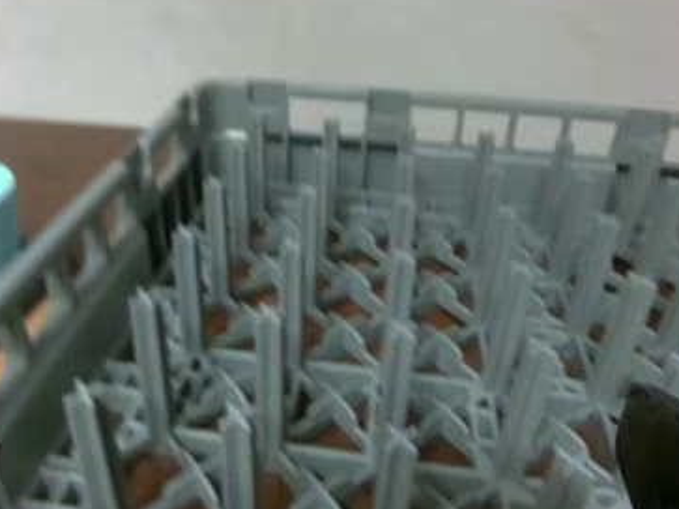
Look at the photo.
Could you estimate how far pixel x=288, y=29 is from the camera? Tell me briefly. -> In this image, the depth of pixel x=288, y=29 is roughly 56.1 centimetres.
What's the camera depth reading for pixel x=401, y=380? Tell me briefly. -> The distance between the lens and pixel x=401, y=380 is 31.3 centimetres.
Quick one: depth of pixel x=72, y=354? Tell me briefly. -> The range from the camera to pixel x=72, y=354 is 28.5 centimetres.
